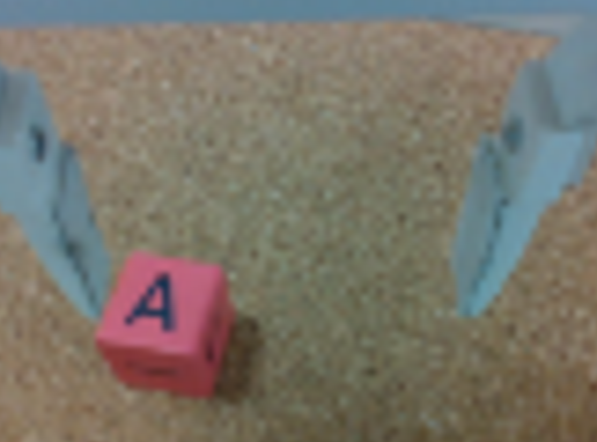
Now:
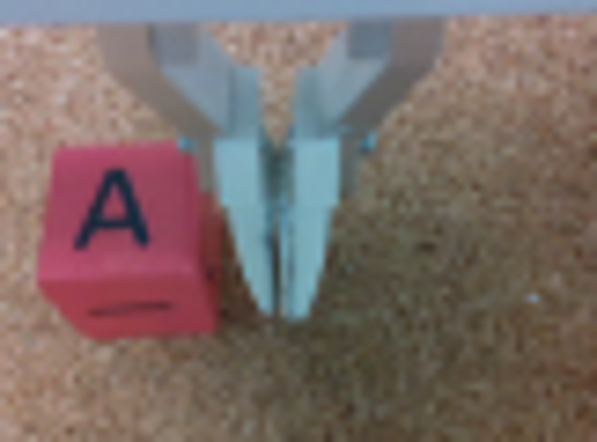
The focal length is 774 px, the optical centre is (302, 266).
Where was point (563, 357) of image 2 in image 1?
out of view
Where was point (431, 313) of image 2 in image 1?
[361, 420]
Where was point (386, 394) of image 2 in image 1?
out of view
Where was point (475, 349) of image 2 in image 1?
out of view
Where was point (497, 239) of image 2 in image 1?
[424, 377]
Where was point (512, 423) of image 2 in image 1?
out of view
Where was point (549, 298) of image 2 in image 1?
[447, 429]
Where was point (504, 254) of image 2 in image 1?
[426, 389]
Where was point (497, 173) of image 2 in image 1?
[439, 328]
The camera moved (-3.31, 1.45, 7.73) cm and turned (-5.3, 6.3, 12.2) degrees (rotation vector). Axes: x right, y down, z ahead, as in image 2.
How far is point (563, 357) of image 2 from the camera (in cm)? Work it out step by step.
Match in image 1: out of view, so can't triangulate
Estimated depth ~ 18.6 cm
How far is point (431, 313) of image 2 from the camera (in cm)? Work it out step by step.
Match in image 1: (361, 420)
Lens distortion: small
Without the rotation = (361, 420) rotated by (5.3, -6.3, -12.2) degrees = (299, 340)
Shift in x = 299 - 431 = -132 px
Pixels from centre = 299 - 302 = -3 px
Depth = (focal length * move right - pixels from centre * move ahead) / shift = (774 * (-3.31) - (-3) * 7.73) / (-132) = (-2561.94 - (-23.19)) / (-132) = -2538.75 / (-132) = 19.2 cm
